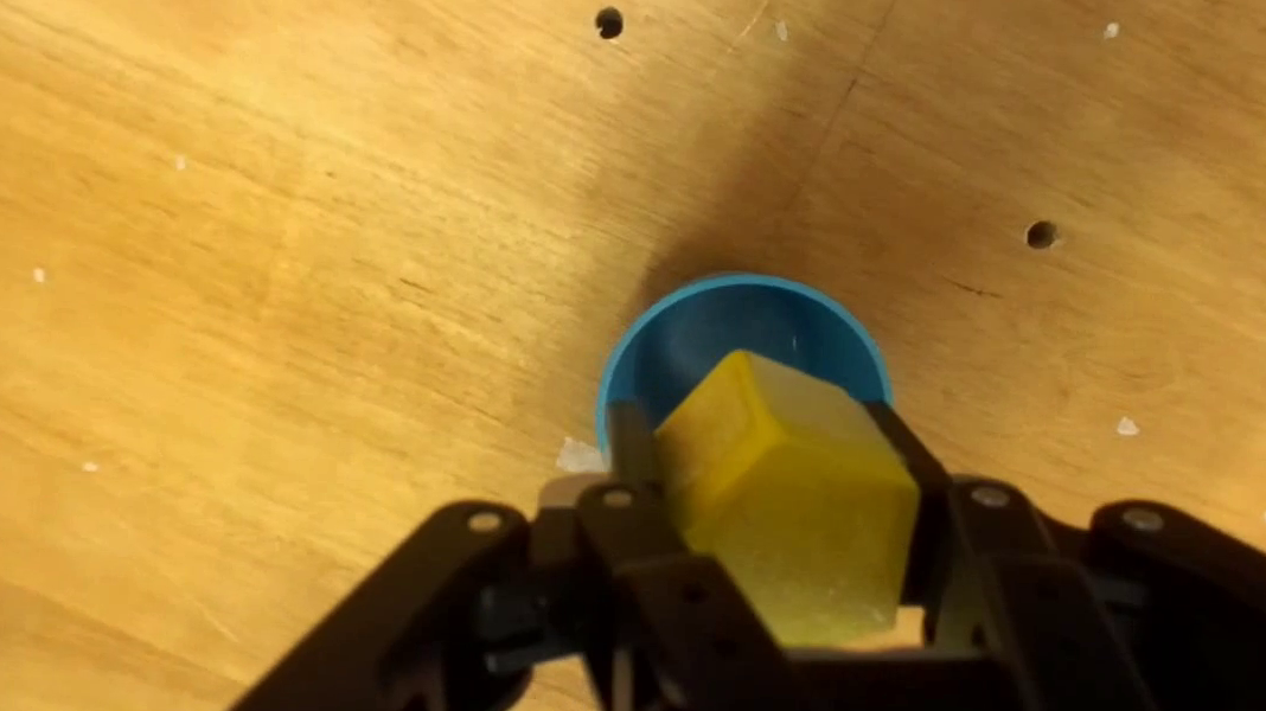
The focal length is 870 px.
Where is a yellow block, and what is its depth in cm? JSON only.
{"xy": [788, 482], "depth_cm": 13.2}
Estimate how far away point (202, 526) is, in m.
0.365
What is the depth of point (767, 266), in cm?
31.1
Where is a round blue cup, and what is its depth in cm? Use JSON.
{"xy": [758, 313], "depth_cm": 29.7}
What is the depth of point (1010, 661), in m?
0.087
